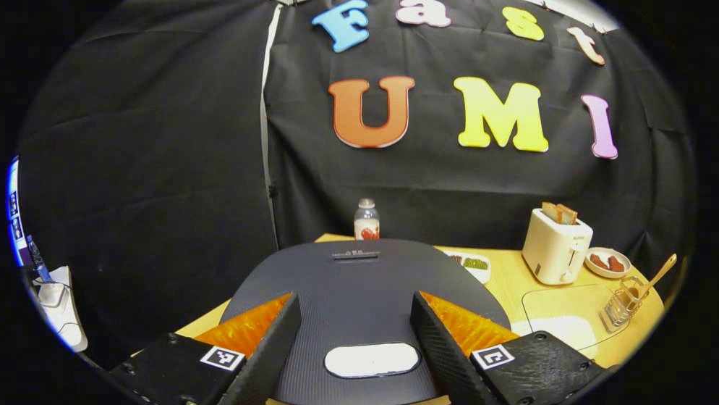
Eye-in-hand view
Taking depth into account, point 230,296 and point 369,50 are 123.4 cm apart.
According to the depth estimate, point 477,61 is 58.3 cm from the camera.
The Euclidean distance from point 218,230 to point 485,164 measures 97.1 cm.
